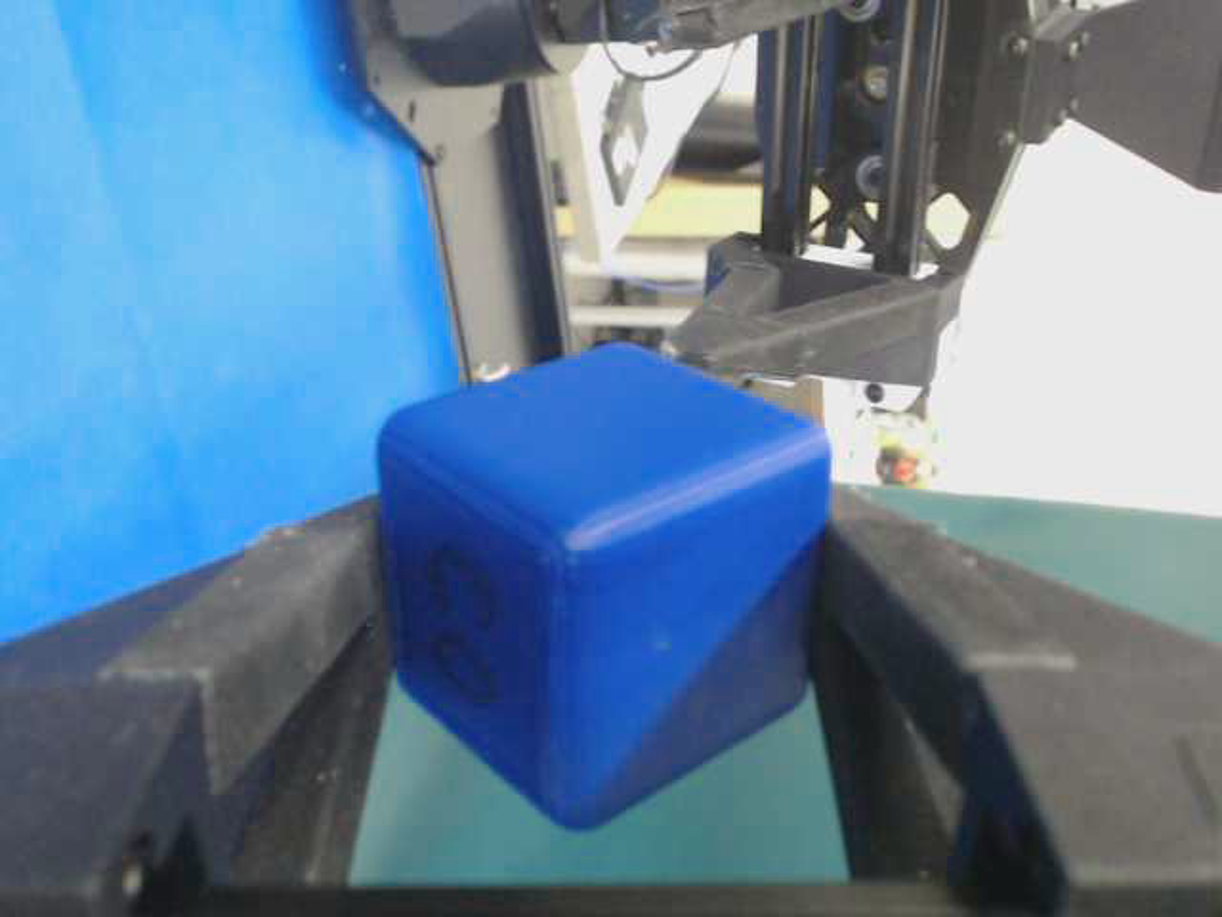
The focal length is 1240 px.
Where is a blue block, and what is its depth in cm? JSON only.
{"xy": [604, 516], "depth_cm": 12.4}
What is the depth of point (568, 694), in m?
0.129
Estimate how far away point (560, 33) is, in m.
0.650
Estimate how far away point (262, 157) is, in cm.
57.0
